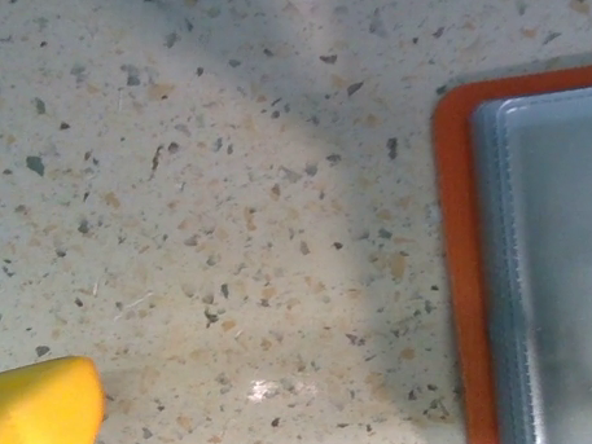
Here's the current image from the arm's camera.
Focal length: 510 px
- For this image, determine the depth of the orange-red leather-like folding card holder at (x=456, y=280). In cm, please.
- ~10.4 cm
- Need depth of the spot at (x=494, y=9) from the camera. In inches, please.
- ~3.8 in
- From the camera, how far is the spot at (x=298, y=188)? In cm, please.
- ~10.4 cm
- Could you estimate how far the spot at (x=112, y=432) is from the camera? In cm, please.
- ~11.7 cm
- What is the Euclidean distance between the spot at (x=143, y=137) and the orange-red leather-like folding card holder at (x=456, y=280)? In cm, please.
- ~7.1 cm
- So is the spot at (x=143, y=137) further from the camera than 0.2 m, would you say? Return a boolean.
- false
